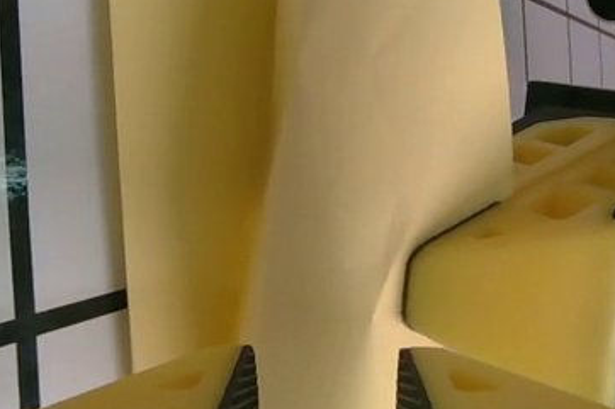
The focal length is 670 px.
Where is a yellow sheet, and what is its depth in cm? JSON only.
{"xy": [383, 68], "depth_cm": 11.1}
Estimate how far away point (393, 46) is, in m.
0.111
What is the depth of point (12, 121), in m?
0.115
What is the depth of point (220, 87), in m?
0.159
